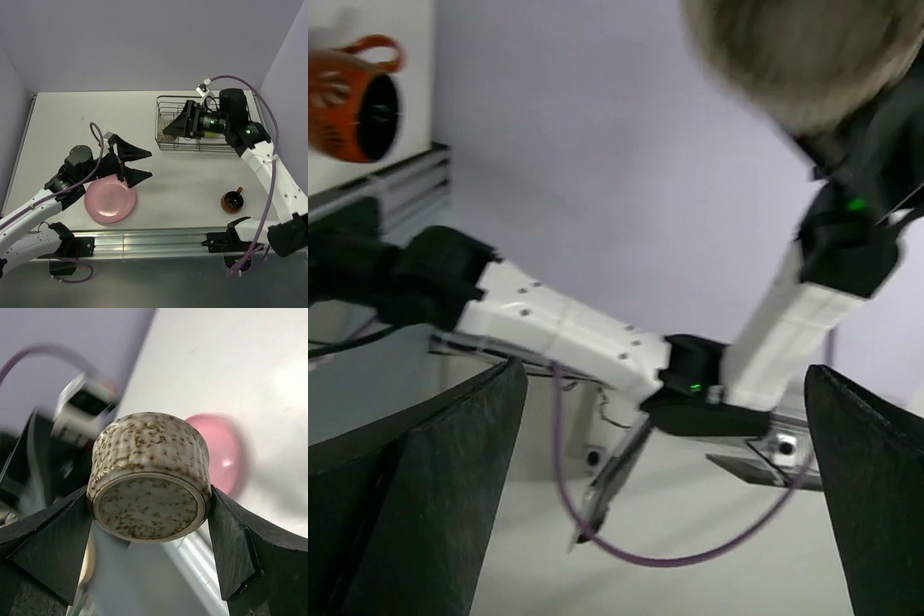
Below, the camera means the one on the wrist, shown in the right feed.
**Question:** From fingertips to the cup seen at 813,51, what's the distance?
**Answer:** ~11 cm

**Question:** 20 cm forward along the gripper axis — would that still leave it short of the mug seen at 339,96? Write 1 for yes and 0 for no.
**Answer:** 1

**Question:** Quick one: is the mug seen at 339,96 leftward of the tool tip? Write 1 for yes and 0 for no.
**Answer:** 1

